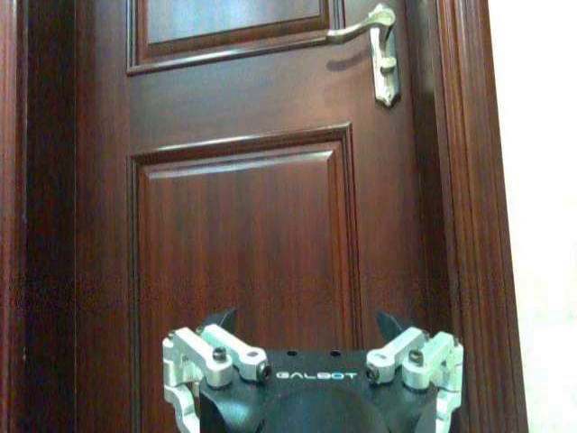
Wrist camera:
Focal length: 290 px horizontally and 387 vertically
Input: Which is the more distant of the point at <325, 272> and the point at <523, 318>? Use a full sentence.
Output: Of the point at <325, 272> and the point at <523, 318>, the more distant from the viewpoint is the point at <325, 272>.
Input: I'd like to know the distance between the point at <202, 58> and the wooden door at <243, 217>. [centimetres] Use a full sentence.
Output: The direct distance between the point at <202, 58> and the wooden door at <243, 217> works out to 26.7 cm.
Input: Camera-to-point at <528, 185> range? [centimetres] Use a full sentence.
Output: Looking through the camera, the point at <528, 185> is about 43.2 cm away.
Input: Now find how far the point at <555, 317> is from the point at <325, 272>. [centimetres] Use a full sentence.
Output: The real-world distance between the point at <325, 272> and the point at <555, 317> is approximately 34.0 cm.
